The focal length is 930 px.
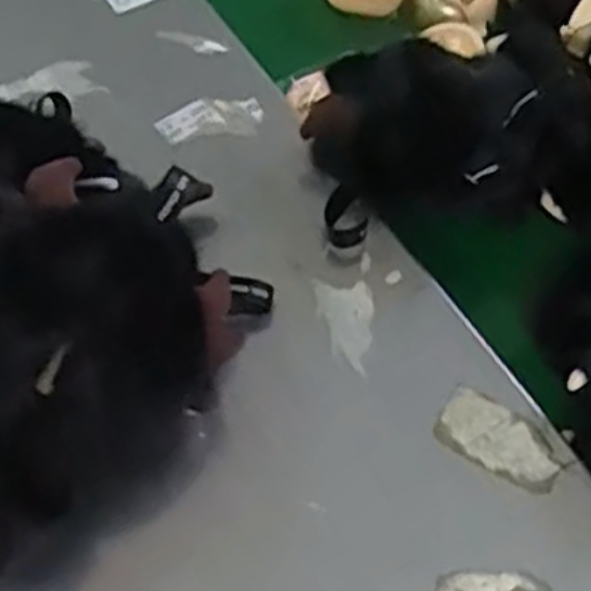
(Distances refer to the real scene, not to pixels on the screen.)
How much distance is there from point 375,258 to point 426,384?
2.39 inches

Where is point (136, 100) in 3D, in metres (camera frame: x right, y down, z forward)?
(-0.071, -0.087, 0.430)

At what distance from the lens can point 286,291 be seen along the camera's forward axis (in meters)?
0.378

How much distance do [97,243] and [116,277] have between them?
0.014 meters

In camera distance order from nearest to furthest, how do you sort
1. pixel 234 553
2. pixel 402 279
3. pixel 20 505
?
1. pixel 20 505
2. pixel 234 553
3. pixel 402 279

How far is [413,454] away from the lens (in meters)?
0.342

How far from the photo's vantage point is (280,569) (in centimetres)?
31.9

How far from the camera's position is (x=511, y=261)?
419 mm

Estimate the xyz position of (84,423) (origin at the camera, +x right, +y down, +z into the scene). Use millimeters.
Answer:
(-67, 41, 297)

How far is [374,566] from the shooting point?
0.321 metres

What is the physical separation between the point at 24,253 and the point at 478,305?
0.213 metres

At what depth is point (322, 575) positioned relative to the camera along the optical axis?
0.318 m

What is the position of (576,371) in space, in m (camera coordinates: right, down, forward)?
(0.109, 0.029, 0.354)

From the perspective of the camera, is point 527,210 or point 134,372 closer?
point 134,372

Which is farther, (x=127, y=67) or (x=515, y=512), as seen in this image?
(x=127, y=67)

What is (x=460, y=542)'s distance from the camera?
12.76 inches

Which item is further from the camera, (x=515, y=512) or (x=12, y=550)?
(x=515, y=512)

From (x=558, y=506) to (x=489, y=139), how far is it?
147mm

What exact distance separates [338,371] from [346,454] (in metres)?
0.035

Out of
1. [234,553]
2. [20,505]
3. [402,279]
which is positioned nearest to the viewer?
[20,505]

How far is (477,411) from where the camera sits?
0.351 m

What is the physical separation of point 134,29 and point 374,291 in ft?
0.593

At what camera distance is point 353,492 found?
334 mm
